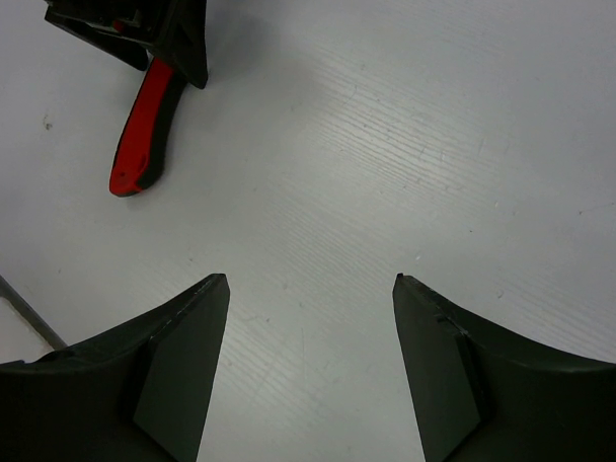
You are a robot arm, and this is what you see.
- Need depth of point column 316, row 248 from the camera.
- About 27.9 cm
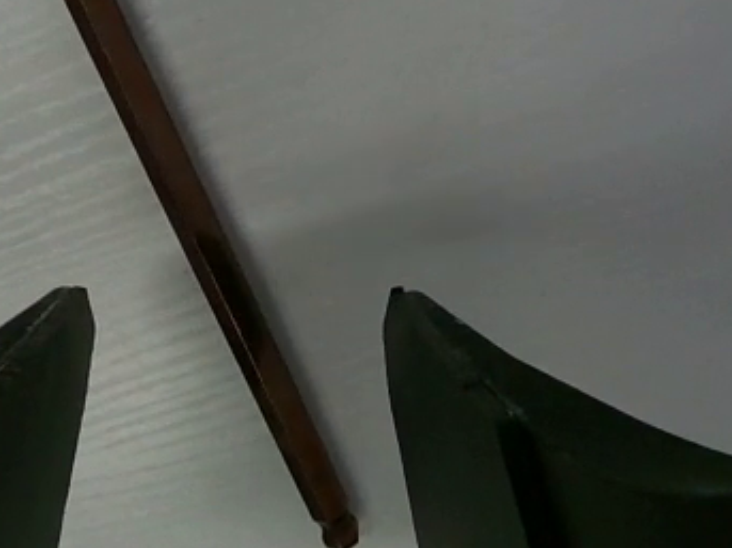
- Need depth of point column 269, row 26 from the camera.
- About 14.9 cm
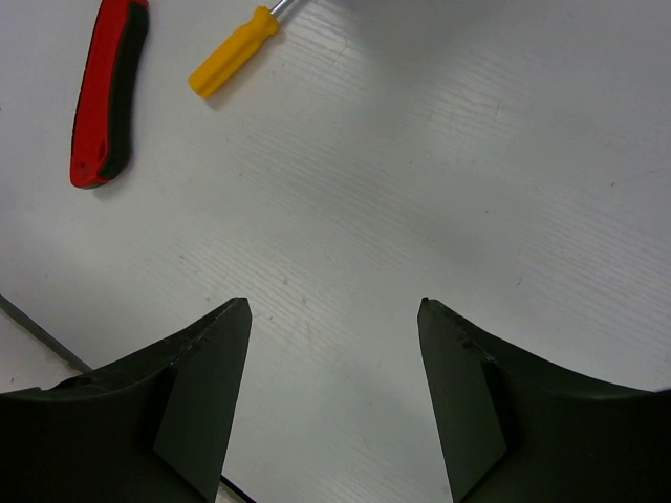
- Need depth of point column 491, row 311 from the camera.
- About 22.9 cm
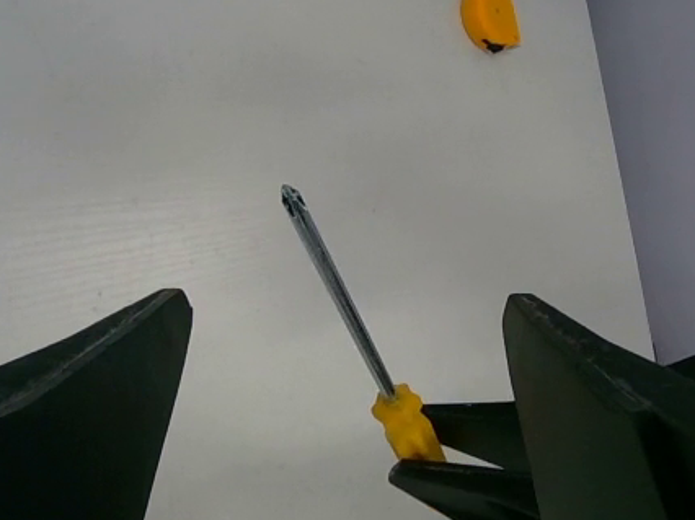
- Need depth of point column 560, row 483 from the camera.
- About 10.9 cm
